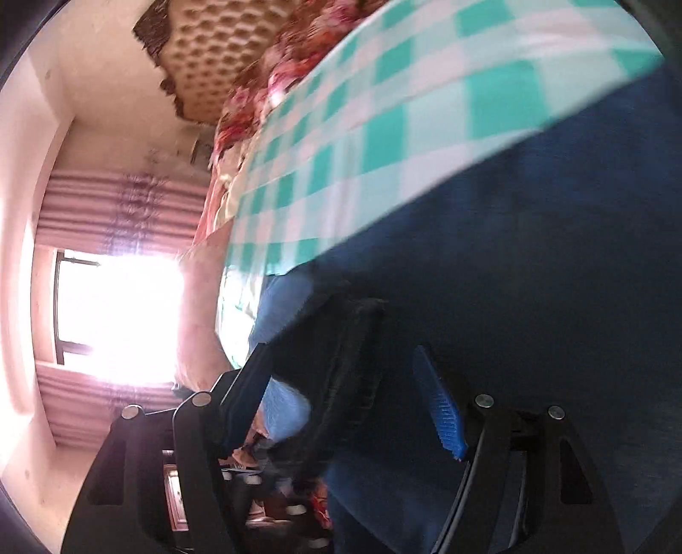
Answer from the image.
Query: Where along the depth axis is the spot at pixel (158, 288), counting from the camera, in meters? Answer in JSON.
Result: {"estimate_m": 2.203}
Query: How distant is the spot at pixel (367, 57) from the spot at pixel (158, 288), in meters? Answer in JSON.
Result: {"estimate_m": 2.765}
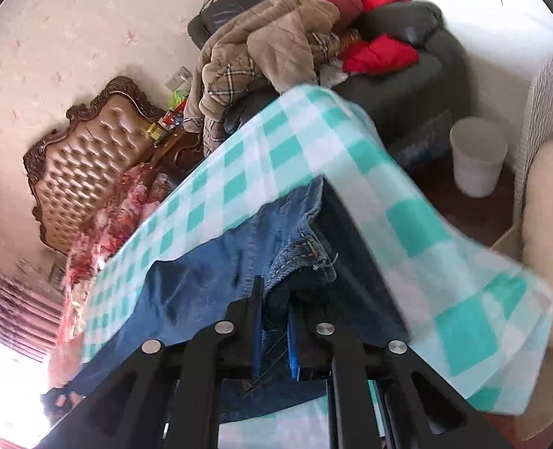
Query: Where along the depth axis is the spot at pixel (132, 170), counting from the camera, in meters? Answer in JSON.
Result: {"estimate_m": 1.378}
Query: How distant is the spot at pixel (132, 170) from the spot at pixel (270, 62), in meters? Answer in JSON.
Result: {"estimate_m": 1.263}
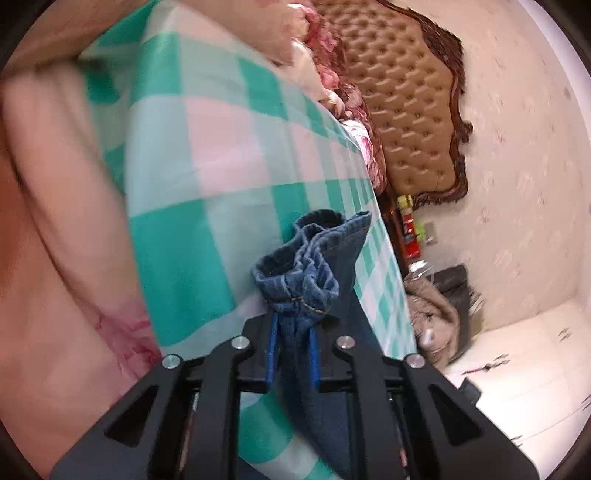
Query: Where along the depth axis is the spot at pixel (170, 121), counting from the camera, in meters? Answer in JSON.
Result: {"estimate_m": 0.094}
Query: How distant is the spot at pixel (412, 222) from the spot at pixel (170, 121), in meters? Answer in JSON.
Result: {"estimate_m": 1.517}
